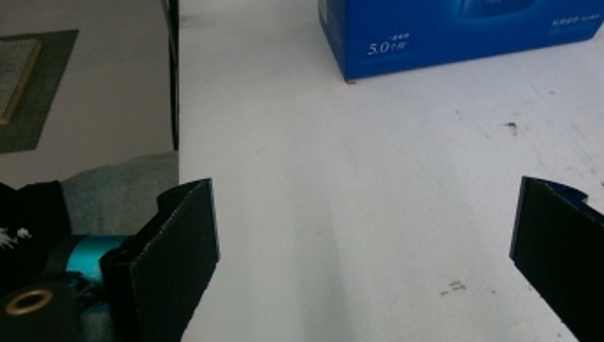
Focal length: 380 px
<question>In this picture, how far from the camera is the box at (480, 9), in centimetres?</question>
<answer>30 centimetres</answer>
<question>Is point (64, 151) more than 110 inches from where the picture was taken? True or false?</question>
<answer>False</answer>
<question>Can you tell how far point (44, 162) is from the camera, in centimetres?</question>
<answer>115 centimetres</answer>
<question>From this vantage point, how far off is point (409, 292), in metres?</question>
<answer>0.23 metres</answer>
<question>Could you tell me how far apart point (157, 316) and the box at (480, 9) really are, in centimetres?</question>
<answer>32 centimetres</answer>
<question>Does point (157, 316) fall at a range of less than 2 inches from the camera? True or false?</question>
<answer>False</answer>
